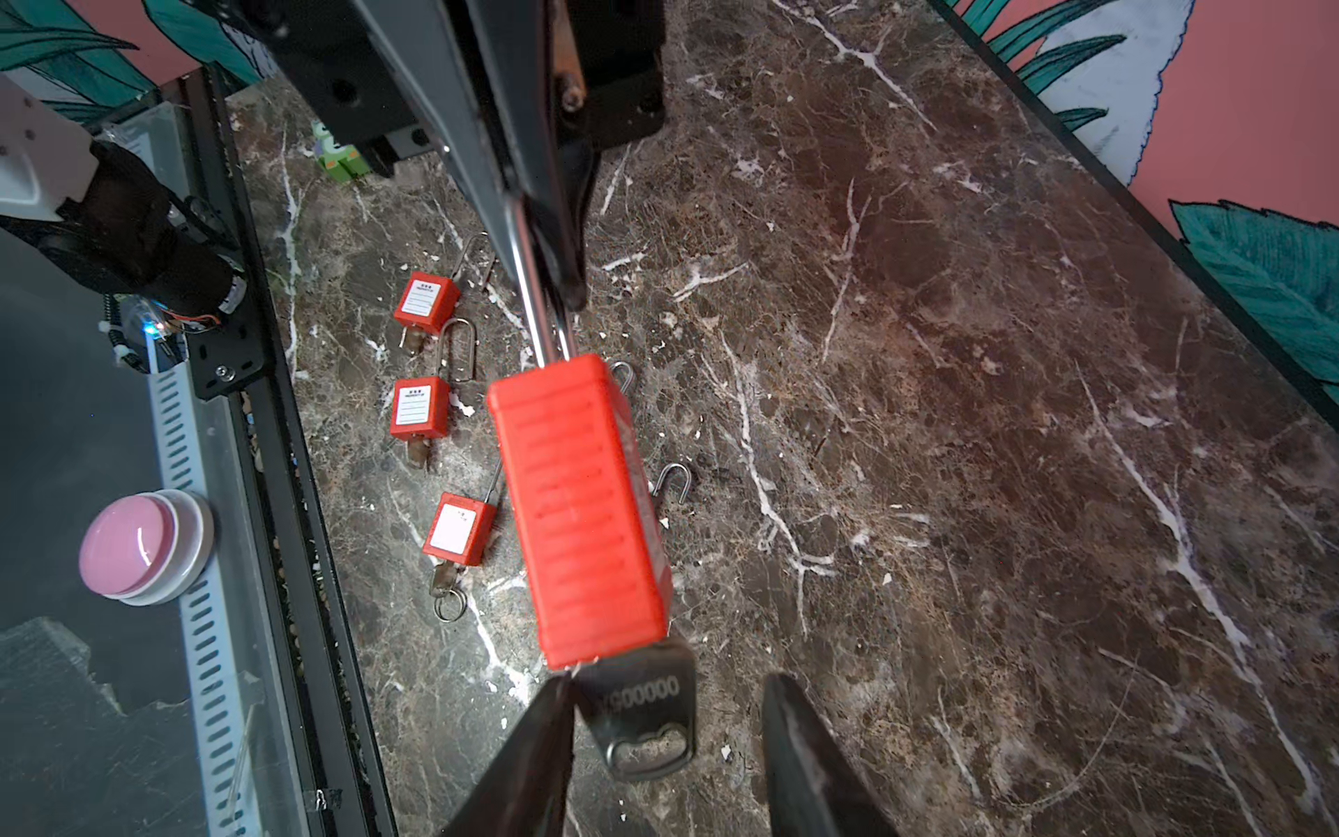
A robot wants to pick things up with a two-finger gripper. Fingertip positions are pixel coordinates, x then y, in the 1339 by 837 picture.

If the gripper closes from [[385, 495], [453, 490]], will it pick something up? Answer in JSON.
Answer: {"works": false, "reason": "misses"}

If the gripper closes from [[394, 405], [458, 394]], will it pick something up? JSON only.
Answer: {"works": true}

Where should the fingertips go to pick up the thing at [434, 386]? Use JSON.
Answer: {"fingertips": [[425, 373], [425, 474]]}

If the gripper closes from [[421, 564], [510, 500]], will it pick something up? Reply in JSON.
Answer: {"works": true}

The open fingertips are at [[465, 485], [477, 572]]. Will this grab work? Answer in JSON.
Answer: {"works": true}

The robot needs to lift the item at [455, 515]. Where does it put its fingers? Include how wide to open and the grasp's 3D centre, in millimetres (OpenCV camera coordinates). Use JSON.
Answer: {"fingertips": [[451, 478], [479, 584]], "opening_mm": 84, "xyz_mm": [-157, 73, 373]}

